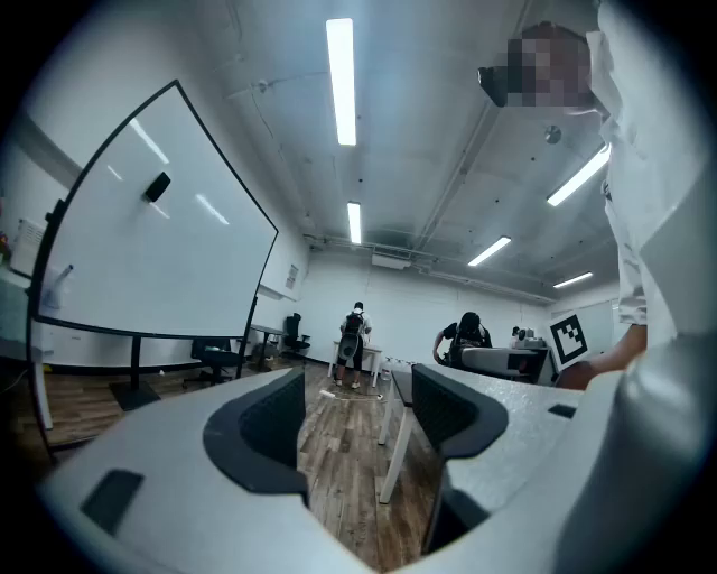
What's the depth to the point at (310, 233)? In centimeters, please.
428.8
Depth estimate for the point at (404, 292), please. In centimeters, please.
488.6
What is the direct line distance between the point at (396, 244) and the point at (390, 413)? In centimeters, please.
413.4
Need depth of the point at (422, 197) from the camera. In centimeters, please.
295.8
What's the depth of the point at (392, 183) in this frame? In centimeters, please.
275.0
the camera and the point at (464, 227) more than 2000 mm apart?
Yes.
